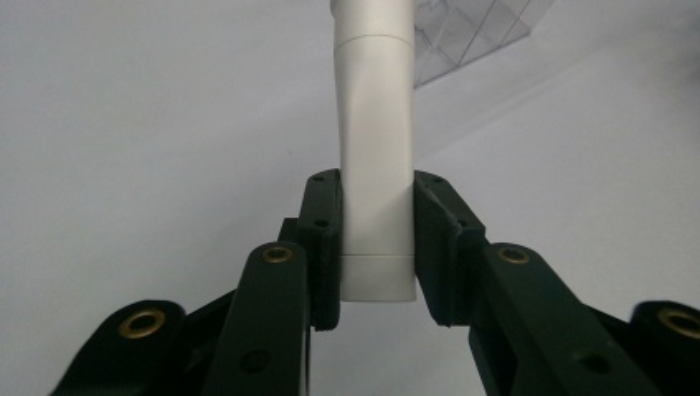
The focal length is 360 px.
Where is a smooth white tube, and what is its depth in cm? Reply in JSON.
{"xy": [375, 165], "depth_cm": 8.3}
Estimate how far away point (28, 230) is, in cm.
14.9
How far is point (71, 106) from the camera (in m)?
0.178
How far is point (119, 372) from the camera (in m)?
0.049
